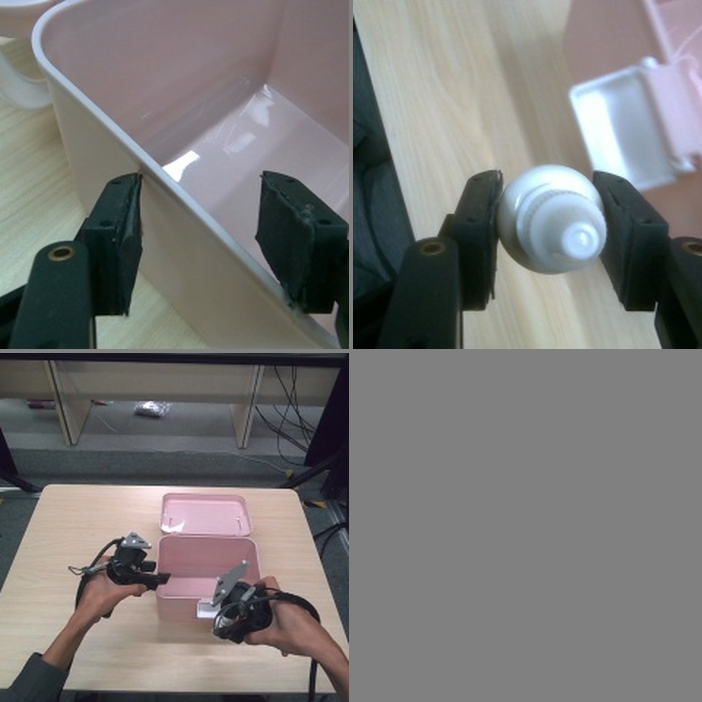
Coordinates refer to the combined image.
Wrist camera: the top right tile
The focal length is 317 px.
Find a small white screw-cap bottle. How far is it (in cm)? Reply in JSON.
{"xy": [538, 200], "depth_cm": 7.9}
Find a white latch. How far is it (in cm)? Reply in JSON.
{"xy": [632, 124], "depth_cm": 12.0}
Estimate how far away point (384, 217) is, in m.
0.347
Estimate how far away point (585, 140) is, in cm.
12.5
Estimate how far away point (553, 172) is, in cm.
8.7
